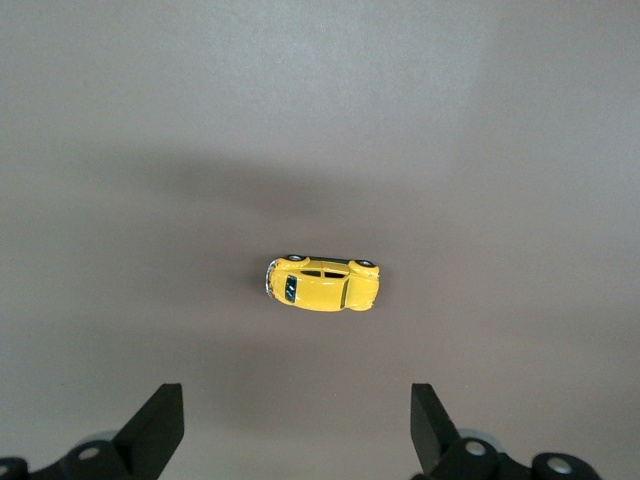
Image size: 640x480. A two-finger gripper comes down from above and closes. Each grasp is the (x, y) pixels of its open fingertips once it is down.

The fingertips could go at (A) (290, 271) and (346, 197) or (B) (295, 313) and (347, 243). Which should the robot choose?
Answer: B

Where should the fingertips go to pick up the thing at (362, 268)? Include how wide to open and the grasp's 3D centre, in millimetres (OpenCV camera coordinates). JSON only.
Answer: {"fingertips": [[314, 320], [333, 237]], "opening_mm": 90, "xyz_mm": [0, 35, 379]}

